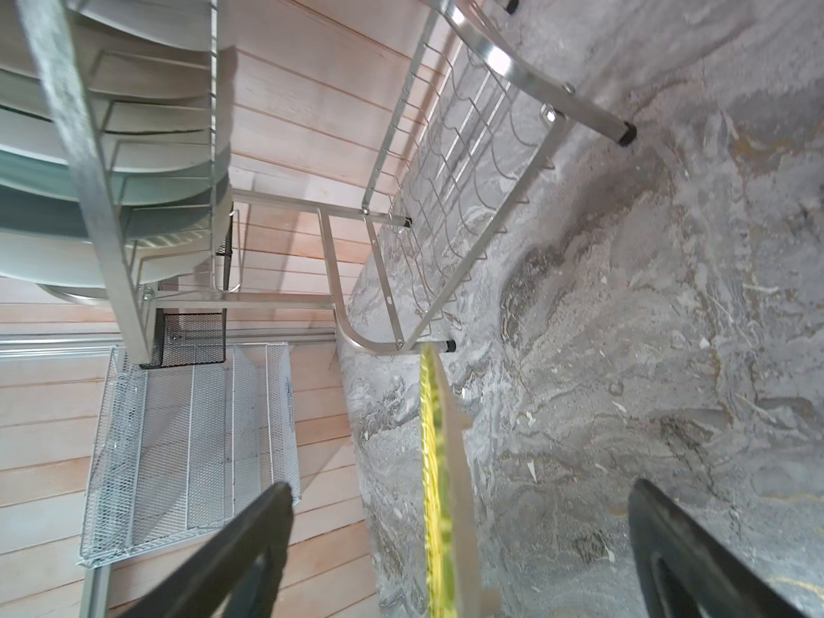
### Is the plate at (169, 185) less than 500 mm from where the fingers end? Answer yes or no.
Yes.

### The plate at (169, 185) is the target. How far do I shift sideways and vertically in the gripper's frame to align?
Left by 202 mm and up by 51 mm.

